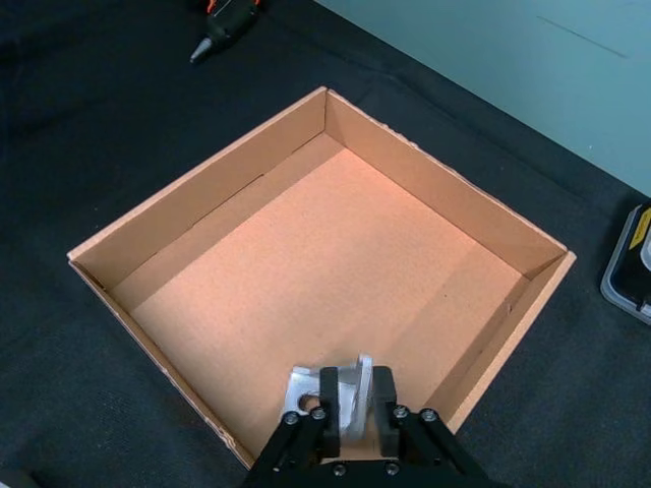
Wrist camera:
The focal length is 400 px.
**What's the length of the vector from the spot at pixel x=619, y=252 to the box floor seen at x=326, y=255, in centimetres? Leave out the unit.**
19.8

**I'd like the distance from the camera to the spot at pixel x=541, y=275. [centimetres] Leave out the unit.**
24.6

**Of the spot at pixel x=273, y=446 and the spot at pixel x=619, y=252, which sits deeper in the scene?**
spot at pixel x=619, y=252

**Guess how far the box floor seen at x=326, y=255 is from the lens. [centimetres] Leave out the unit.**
26.2

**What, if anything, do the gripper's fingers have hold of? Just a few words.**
A silvery metal bracket with a hole

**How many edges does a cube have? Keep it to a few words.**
Twelve edges

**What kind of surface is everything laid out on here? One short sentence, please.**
Things are resting on a dark, cloth-like surface.

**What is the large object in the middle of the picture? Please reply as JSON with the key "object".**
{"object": "open cardboard box"}

